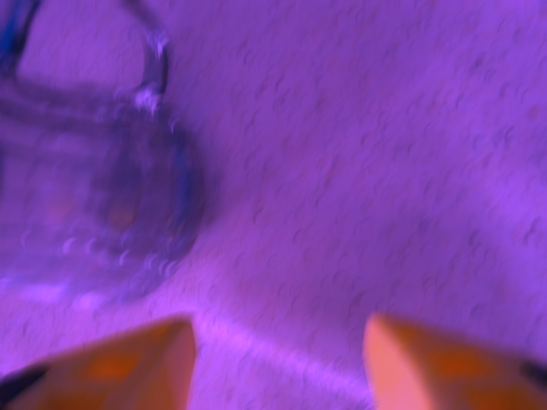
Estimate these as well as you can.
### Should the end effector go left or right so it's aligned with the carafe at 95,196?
Left.

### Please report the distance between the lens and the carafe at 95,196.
4.3 inches.

